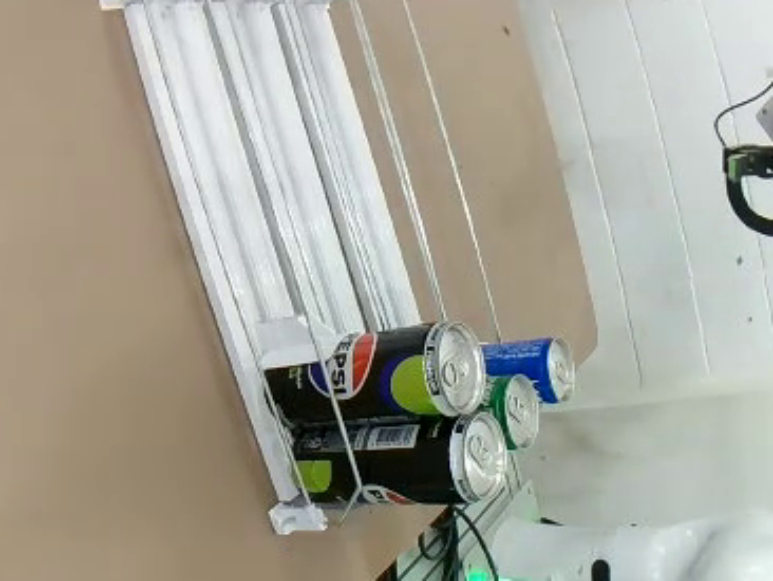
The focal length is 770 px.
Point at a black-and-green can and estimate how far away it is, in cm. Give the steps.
Location: (421, 368)
Opposite edges: (373, 333), (379, 417)
Span in pixels = √((379 − 373)² + (417 − 333)²) = 84 px
True span ≈ 4.9 cm
Distance = focal length × true span / span in pixels = 770 × 4.9 / 84 = 44.9 cm
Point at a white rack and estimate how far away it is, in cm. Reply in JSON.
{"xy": [267, 144], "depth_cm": 51.8}
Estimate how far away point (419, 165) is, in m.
0.70
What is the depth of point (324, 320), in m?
0.56
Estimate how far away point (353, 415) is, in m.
0.46
